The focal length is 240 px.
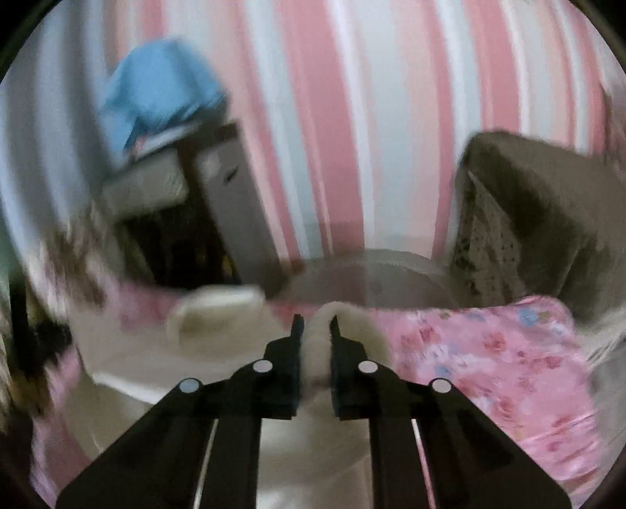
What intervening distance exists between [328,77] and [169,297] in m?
0.663

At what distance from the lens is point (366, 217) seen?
74.5cm

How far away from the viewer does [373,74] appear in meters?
0.474

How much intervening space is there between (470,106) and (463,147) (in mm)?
125

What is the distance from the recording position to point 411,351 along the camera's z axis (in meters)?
0.280

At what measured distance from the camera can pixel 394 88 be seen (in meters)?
0.486

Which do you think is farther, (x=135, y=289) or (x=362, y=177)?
(x=362, y=177)

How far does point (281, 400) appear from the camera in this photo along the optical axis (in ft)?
0.219

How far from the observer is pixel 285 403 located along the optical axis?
0.215ft

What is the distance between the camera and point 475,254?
577mm

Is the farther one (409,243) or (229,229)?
(409,243)

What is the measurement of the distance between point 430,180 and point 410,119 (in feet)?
0.615

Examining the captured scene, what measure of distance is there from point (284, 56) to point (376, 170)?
1.386 ft

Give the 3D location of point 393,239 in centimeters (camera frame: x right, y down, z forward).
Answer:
(26.7, -6.0, 77.2)

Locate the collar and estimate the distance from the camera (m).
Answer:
(215, 305), 0.356 m

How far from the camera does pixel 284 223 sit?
0.821 metres

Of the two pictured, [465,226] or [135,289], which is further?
[465,226]

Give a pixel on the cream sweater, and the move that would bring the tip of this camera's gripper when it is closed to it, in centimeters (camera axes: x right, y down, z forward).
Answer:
(317, 352), offset (0.1, 0.3, -3.4)

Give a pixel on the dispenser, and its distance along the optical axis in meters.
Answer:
(219, 204), 0.539 meters

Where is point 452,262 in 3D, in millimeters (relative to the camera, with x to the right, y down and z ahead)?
(499, 18, 764)
